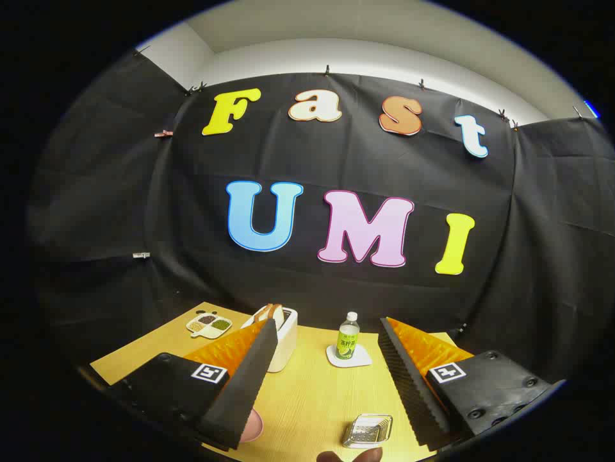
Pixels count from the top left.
What is the depth value of the white coaster at (x=350, y=357)?
A) 54 cm
B) 113 cm
A) 54 cm
For this image, determine the depth of the divided dish at (x=209, y=325).
A) 26 cm
B) 69 cm
C) 113 cm
D) 42 cm
B) 69 cm
Please verify whether the lens is less than 200 cm from pixel (x=234, y=174).
A) Yes
B) No
A) Yes
Say the depth of pixel (x=497, y=230).
A) 36 cm
B) 67 cm
B) 67 cm
When you look at this photo, can you tell me which of the two, pixel (x=191, y=276) or pixel (x=433, y=179), is positioned farther away from the camera that took it?
A) pixel (x=433, y=179)
B) pixel (x=191, y=276)
B) pixel (x=191, y=276)
How far away from the viewer does pixel (x=363, y=181) sit?
A) 162 cm
B) 77 cm
C) 111 cm
B) 77 cm
Where along the depth axis is pixel (x=287, y=301), counting from the camera?
A) 85 cm
B) 57 cm
A) 85 cm
